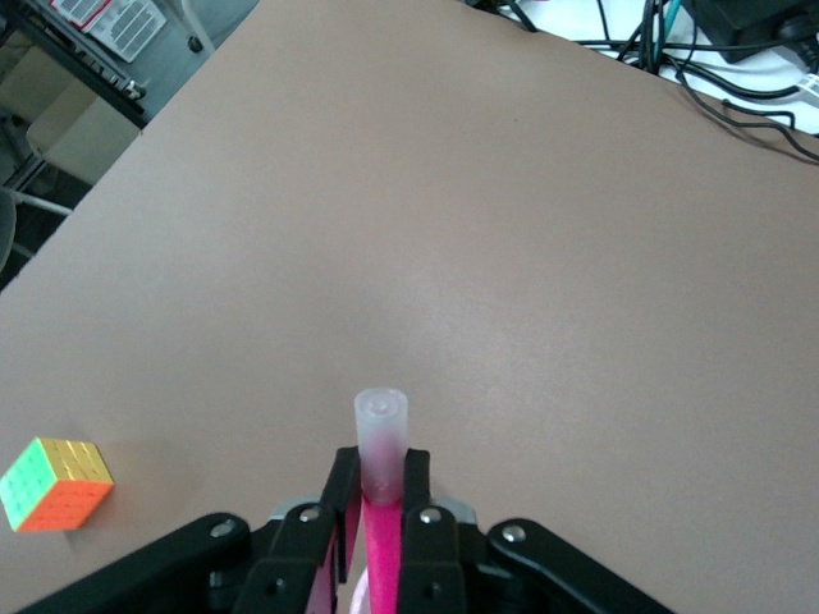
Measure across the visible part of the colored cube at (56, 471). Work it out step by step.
Actual size ≈ 8.4 cm
Opposite edges: (56, 439), (56, 530)
Size in the image = 530 - 439 = 91 px
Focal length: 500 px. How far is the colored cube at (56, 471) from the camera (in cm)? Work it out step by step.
Depth = focal length * actual size / size in the image = 500 * 8.4 / 91 = 46.2 cm
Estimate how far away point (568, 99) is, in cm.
43.9
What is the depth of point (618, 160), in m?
0.401
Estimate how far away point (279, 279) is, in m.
0.496
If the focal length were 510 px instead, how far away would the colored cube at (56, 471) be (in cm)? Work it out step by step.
Depth = focal length * actual size / size in the image = 510 * 8.4 / 91 = 47.1 cm
